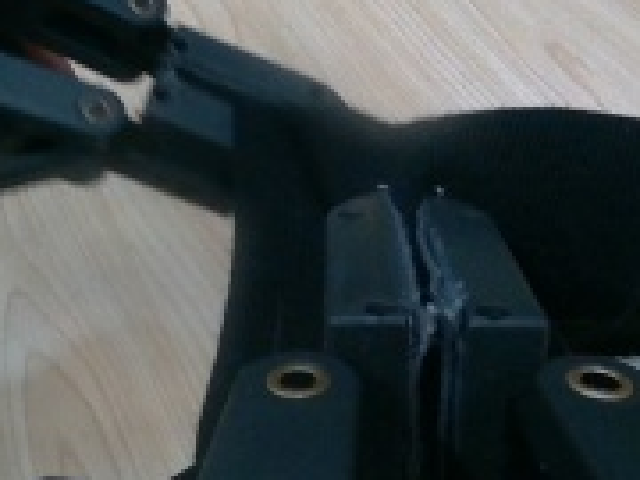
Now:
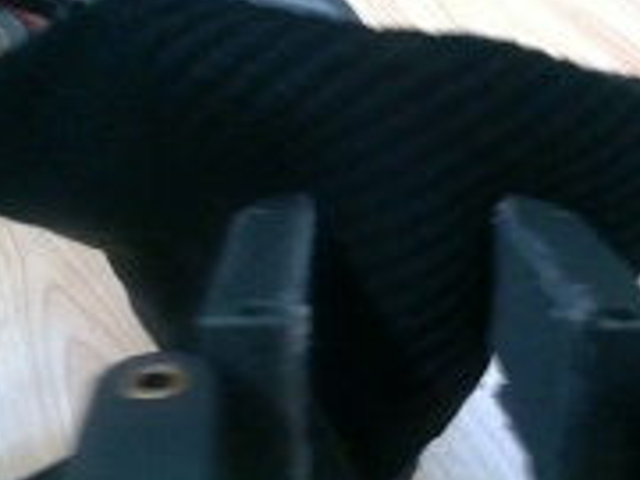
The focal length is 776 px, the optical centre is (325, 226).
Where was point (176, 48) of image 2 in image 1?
moved
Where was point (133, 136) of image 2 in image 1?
moved
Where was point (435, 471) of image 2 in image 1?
out of view
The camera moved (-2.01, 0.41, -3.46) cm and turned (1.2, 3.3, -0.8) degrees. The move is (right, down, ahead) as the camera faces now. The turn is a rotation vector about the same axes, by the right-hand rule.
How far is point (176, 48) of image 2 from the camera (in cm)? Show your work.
In image 1: it moved, so can't triangulate
Depth ≈ 10.1 cm
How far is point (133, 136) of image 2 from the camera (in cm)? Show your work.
In image 1: it moved, so can't triangulate
Depth ≈ 10.6 cm
